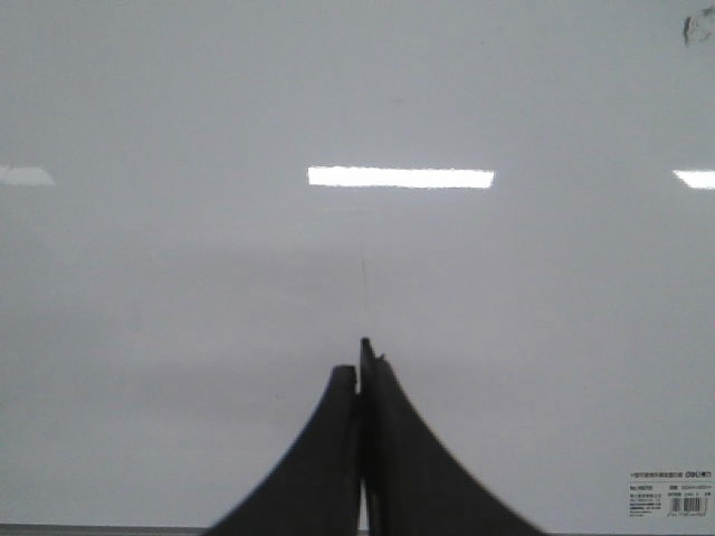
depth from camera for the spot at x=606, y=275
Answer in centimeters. It's roughly 31.8 cm from the lens.
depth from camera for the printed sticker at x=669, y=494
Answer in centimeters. It's roughly 33.1 cm from the lens.
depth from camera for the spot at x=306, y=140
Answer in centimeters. It's roughly 31.0 cm from the lens.
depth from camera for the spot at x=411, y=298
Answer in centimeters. It's roughly 31.9 cm from the lens.
